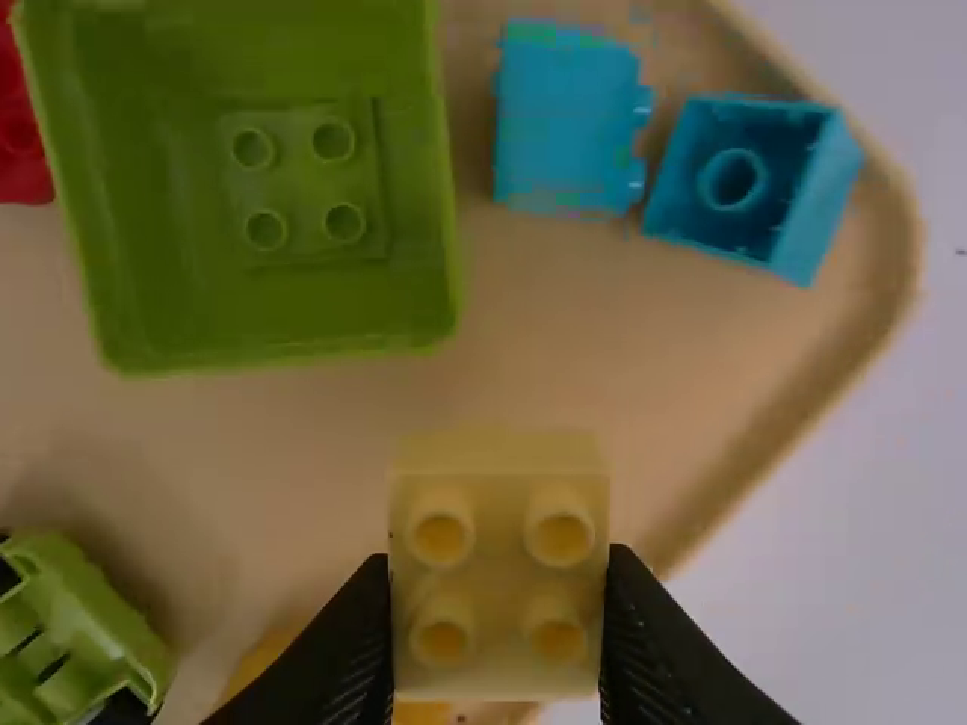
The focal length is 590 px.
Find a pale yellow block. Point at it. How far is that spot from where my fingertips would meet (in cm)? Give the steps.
Where the fingertips would meet: pixel (499, 582), depth ≈ 9.5 cm
Pale yellow block: pixel (499, 506), depth ≈ 8.9 cm
Forward = object depth - fingertip depth = 8.9 - 9.5 = -0.6 cm
Right of the fingertips ≈ 0.0 cm
Down from the fingertips ≈ -1.4 cm
Straight-line distance = √(forward² + right² + down²) = √((-0.6)² + 0.0² + (-1.4)²) = 1.5 cm
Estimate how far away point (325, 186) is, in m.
0.122
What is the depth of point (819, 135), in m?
0.115
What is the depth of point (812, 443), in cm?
16.1
